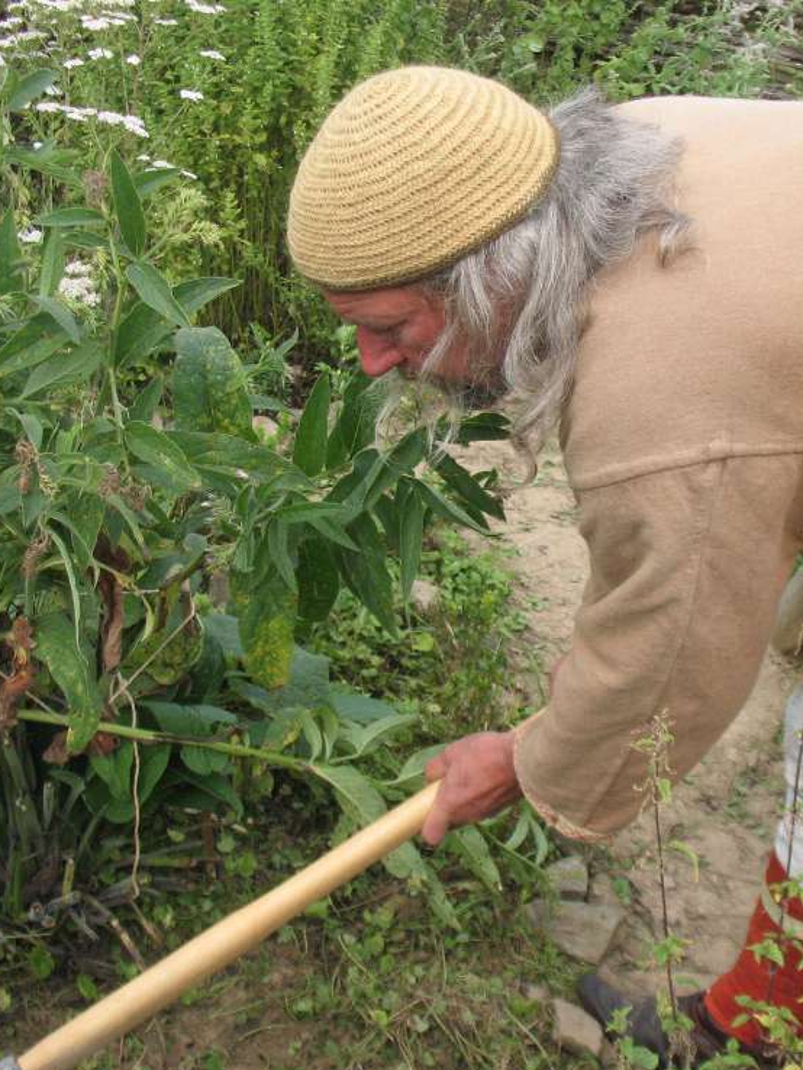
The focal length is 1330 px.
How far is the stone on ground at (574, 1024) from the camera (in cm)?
258.6
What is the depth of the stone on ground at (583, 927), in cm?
284.2
